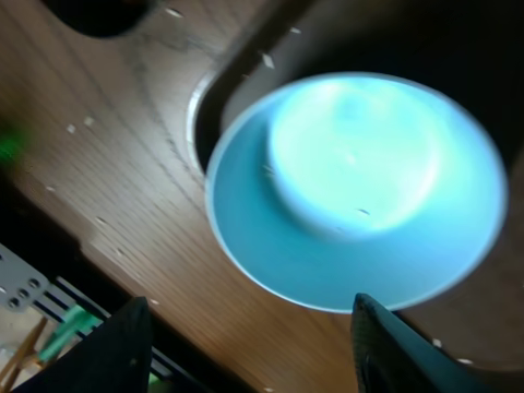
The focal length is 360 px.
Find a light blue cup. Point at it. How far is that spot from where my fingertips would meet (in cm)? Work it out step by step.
Where the fingertips would meet: at (253, 325), depth ≈ 9.5 cm
Light blue cup: at (358, 187), depth ≈ 20.1 cm
Forward = object depth - fingertip depth = 20.1 - 9.5 = 10.6 cm
Right of the fingertips ≈ 5.9 cm
Down from the fingertips ≈ -3.9 cm
Straight-line distance = sqrt(forward^2 + right^2 + down^2) = sqrt(10.6^2 + 5.9^2 + (-3.9)^2) = 12.7 cm
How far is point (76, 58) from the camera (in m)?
0.194
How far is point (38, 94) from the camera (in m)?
0.211
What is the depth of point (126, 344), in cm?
8.4
